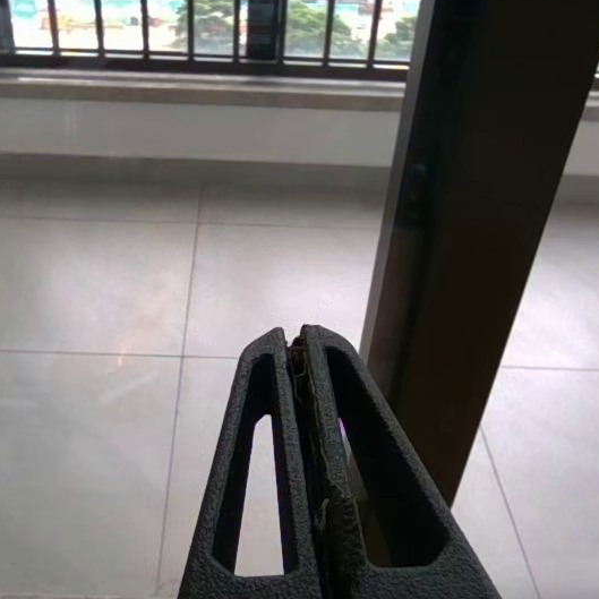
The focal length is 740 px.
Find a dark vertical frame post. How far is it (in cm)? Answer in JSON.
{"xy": [488, 130], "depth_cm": 51.5}
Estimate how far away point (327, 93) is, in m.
2.081
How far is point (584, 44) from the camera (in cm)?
47.9
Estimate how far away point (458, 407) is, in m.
0.686
